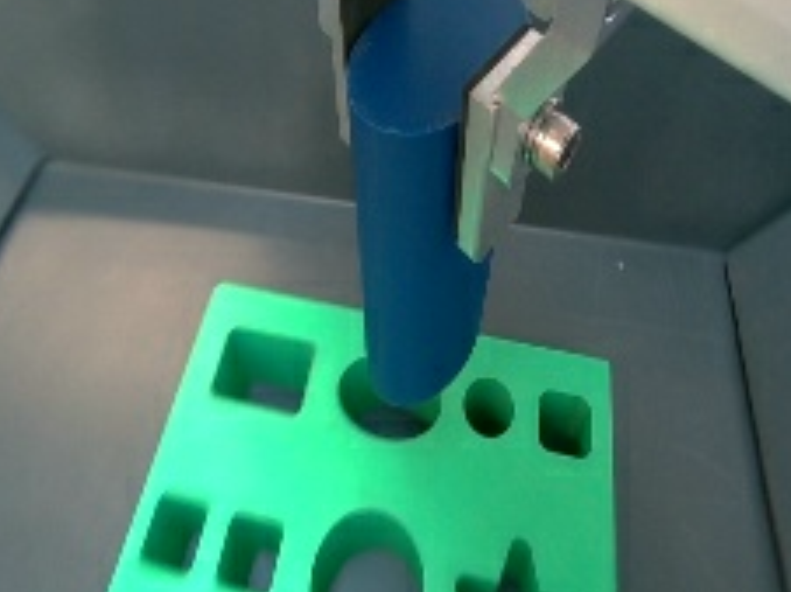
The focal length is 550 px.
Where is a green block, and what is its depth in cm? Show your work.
Position in the image: (267, 474)
Edges: (141, 507), (610, 507)
Apparent size = 610 - 141 = 469 px
Real size ≈ 22.8 cm
Depth = focal length × real size / apparent size = 550 × 22.8 / 469 = 26.7 cm
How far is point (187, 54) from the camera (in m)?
0.378
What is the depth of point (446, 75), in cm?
12.3
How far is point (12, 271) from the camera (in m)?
0.396
